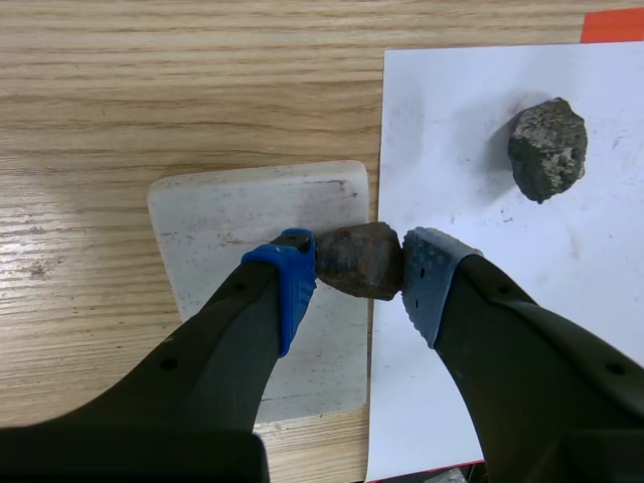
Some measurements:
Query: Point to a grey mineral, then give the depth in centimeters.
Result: x=547, y=148, 11 cm
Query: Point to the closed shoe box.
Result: can't see any closed shoe box
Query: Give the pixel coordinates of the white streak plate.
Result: x=236, y=226
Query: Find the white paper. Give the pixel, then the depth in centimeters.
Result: x=558, y=257, 15 cm
